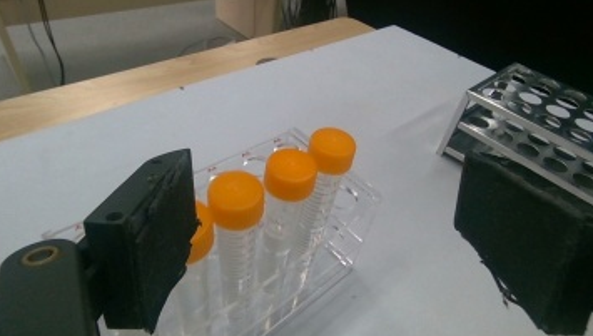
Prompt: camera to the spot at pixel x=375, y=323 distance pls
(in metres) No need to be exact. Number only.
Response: 0.23

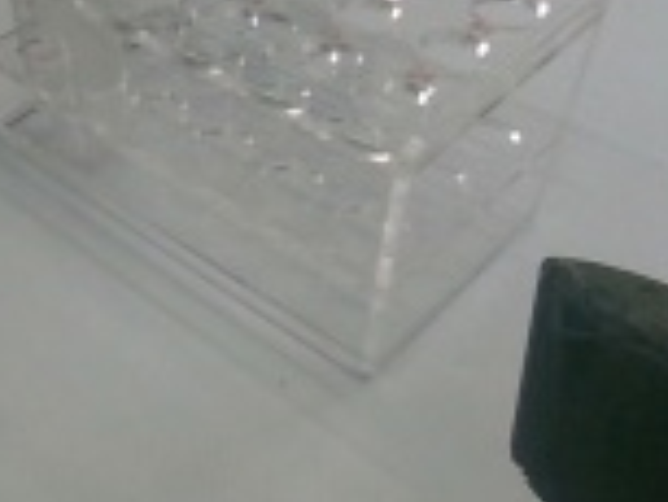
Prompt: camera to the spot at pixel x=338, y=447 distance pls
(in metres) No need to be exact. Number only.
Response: 0.23

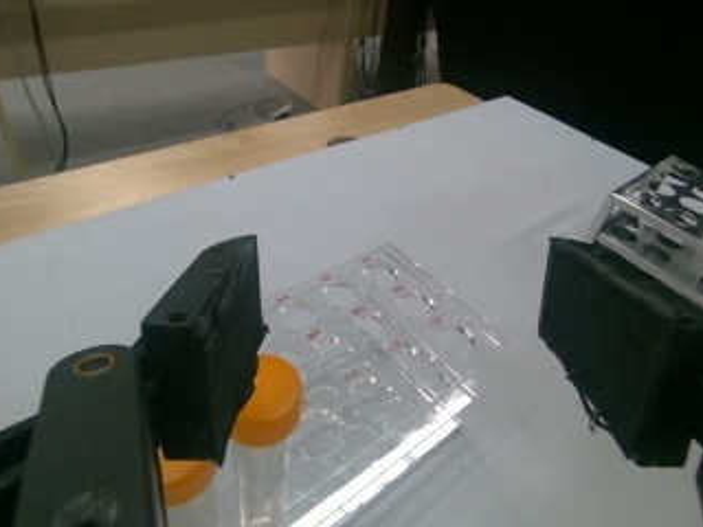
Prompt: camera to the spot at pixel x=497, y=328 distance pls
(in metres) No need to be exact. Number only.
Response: 0.31

